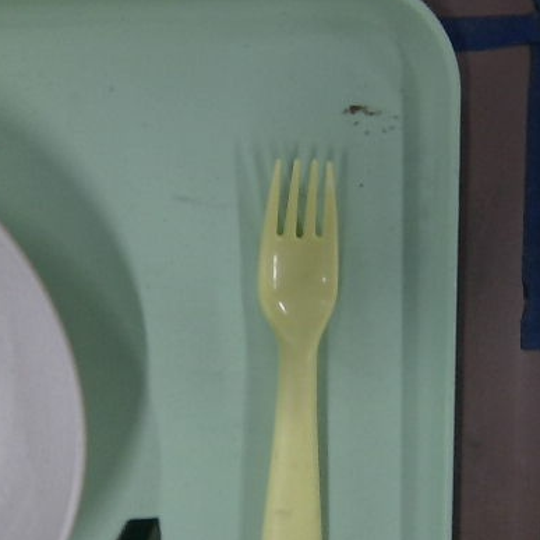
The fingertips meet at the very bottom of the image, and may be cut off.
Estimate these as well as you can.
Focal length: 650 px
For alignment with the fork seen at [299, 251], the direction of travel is left.
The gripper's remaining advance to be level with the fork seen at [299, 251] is 5 cm.
